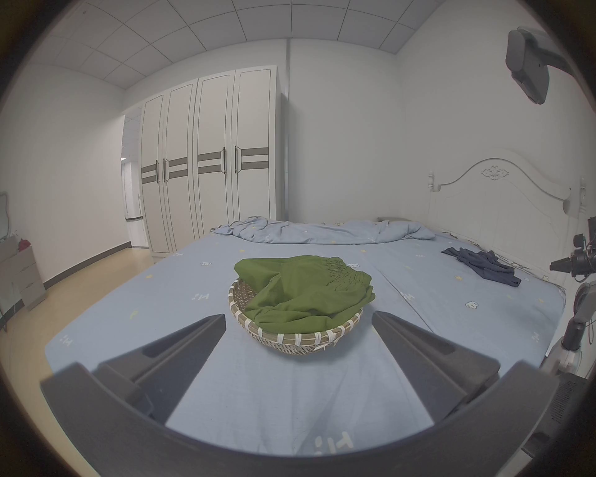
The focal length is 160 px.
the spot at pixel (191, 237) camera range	146.9 cm
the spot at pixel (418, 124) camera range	131.7 cm
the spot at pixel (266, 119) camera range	117.1 cm
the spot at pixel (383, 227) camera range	101.5 cm
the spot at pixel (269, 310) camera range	22.8 cm
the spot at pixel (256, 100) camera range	111.5 cm
